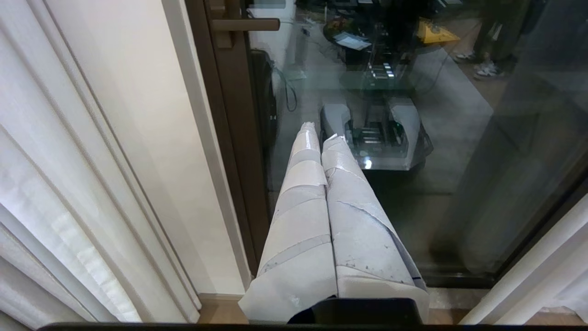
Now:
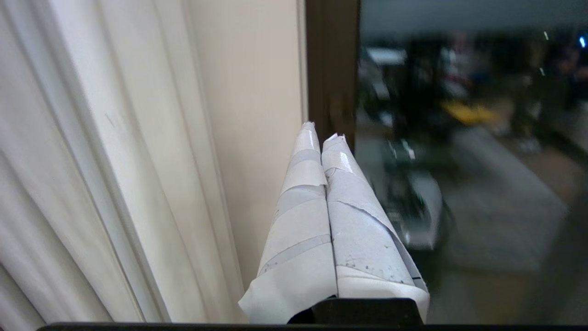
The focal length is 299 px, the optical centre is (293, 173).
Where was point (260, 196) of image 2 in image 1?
[141, 93]
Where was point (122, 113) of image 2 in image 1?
out of view
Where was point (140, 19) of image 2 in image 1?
out of view
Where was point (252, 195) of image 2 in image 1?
[131, 91]
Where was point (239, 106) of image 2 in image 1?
out of view
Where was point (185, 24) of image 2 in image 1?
out of view
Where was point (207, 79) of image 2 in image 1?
out of view
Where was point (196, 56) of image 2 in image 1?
out of view
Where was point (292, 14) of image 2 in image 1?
out of view
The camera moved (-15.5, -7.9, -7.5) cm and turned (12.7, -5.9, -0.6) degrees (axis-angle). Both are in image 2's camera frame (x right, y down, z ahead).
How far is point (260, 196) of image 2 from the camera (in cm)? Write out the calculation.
Same point in image 1: (141, 93)
Lens distortion: small
Without the rotation = (141, 93) rotated by (-12.7, 5.9, 0.6) degrees = (183, 162)
Shift in x = 183 - 260 = -77 px
Pixels from centre = 183 - 293 = -110 px
Depth = (focal length × move right - pixels from centre × move ahead) / shift = (299 × (-15.5) - (-110) × (-7.5)) / (-77) = (-4634.5 - 825) / (-77) = -5459.5 / (-77) = 70.9 cm
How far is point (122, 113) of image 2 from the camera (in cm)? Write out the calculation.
Same point in image 1: out of view, so can't triangulate
Estimated depth ≈ 41.6 cm
